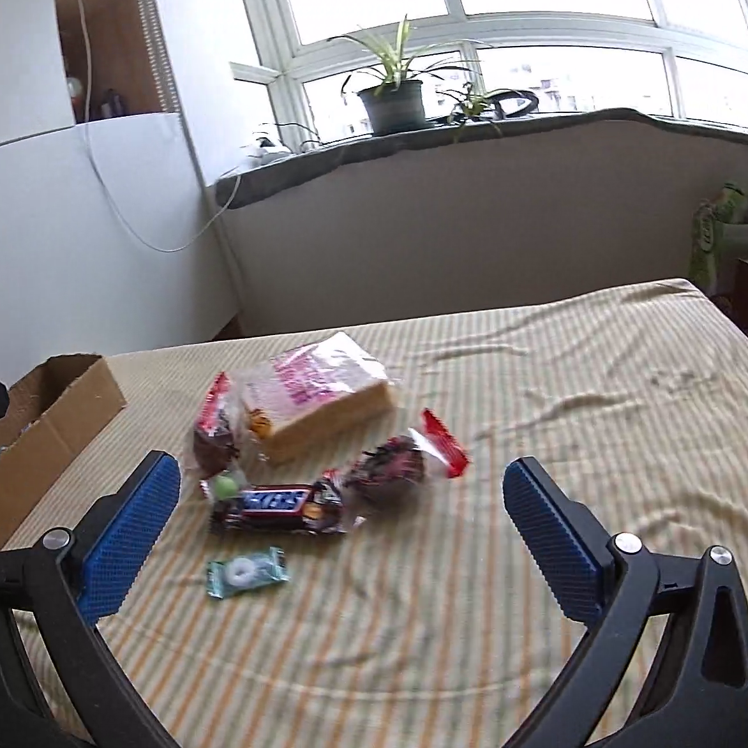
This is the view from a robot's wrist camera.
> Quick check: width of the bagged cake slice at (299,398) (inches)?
4.3 in
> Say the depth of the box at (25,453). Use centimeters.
26.5 cm
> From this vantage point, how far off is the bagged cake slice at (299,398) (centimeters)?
27.6 cm
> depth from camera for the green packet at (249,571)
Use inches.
7.3 in
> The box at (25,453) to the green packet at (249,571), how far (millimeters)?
250 mm
